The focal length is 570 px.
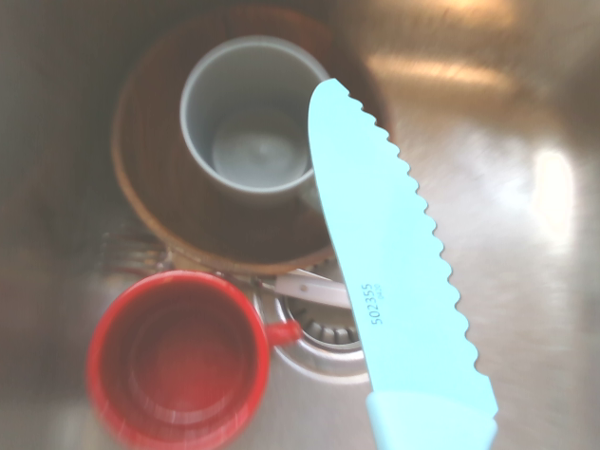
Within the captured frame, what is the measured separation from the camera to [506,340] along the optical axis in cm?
38.1

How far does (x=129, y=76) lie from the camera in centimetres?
34.9

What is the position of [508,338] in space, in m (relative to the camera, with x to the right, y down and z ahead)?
(0.137, 0.075, 0.381)

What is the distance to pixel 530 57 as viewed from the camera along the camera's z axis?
402mm

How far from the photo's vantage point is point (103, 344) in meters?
0.286

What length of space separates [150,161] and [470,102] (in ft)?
0.748

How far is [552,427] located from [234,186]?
253 mm

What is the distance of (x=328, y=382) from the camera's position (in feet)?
1.208

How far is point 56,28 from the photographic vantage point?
31.9 centimetres

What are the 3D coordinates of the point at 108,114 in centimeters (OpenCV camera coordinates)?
(-12.9, -7.5, 39.1)

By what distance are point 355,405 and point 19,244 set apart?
0.726 ft

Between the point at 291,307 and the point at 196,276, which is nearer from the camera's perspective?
the point at 196,276

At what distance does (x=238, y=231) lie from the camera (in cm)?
37.0

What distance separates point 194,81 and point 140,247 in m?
0.123

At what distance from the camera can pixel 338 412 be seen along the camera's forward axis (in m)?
0.363

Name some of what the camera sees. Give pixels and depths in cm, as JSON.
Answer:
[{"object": "drain", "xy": [324, 333], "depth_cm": 39.0}, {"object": "brown bowl", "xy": [149, 186], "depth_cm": 35.7}, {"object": "grey mug", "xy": [248, 124], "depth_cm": 37.5}, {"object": "red mug", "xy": [178, 357], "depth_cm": 34.7}]
